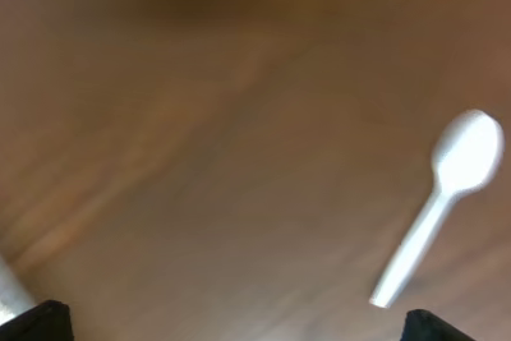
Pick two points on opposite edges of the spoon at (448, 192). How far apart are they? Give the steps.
Actual size ≈ 15.7 cm
Edges: (395, 298), (487, 115)
Size in pixels = √((487 − 395)² + (298 − 115)²) = 205 px
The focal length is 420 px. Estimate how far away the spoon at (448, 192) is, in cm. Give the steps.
Distance = focal length × actual size ÷ size in pixels = 420 × 15.7 ÷ 205 = 32.2 cm
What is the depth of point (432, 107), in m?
0.319
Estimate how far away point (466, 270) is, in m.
0.318
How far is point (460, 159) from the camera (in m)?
0.317
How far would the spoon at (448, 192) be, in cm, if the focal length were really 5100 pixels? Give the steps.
Distance = focal length × actual size ÷ size in pixels = 5100 × 15.7 ÷ 205 = 390.6 cm
